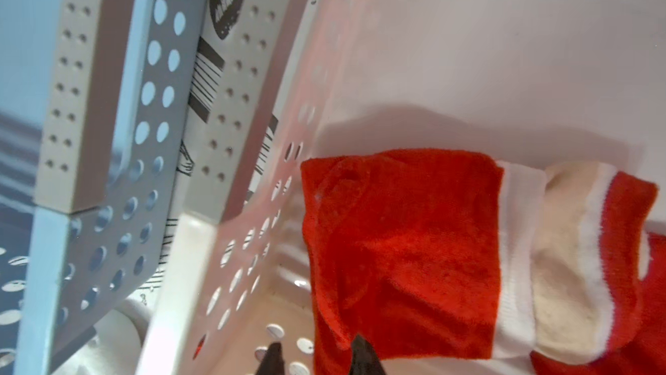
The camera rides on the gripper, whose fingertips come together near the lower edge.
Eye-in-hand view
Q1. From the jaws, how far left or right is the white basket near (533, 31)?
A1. 9.2 cm right

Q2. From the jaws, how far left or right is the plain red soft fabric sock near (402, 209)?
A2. 3.2 cm right

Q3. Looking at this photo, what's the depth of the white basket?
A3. 14.7 cm

